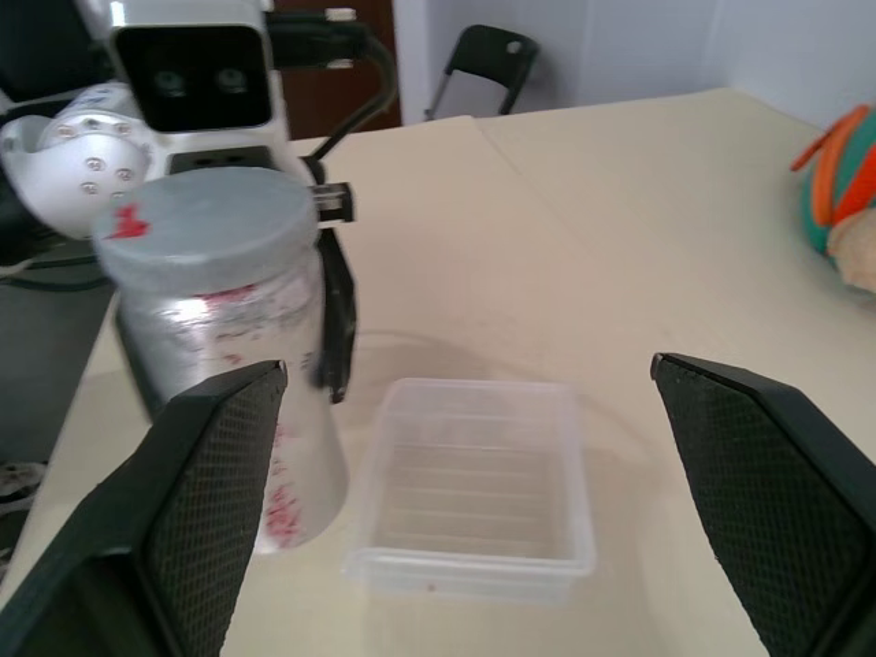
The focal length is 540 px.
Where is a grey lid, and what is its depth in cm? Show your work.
Position in the image: (205, 232)
Edge pixels: (99, 256), (313, 206)
Size in the image = sqrt((313 - 99)^2 + (256 - 206)^2) = 220 px
True size: about 5.0 cm
Depth = focal length * true size / size in the image = 540 * 5.0 / 220 = 12.3 cm
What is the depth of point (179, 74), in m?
0.160
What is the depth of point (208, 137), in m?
0.182
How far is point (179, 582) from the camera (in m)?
0.061
